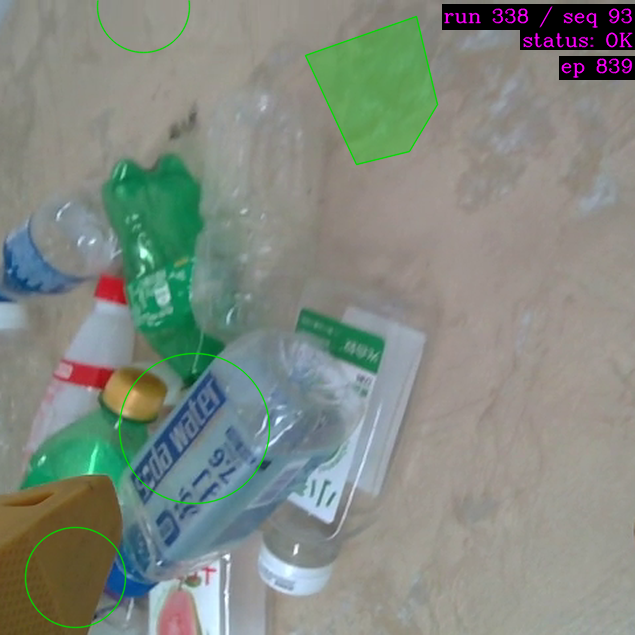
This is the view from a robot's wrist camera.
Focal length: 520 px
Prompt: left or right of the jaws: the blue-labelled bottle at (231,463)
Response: Left, I think.

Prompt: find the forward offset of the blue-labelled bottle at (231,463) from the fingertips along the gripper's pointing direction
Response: The blue-labelled bottle at (231,463) is 86 mm ahead.

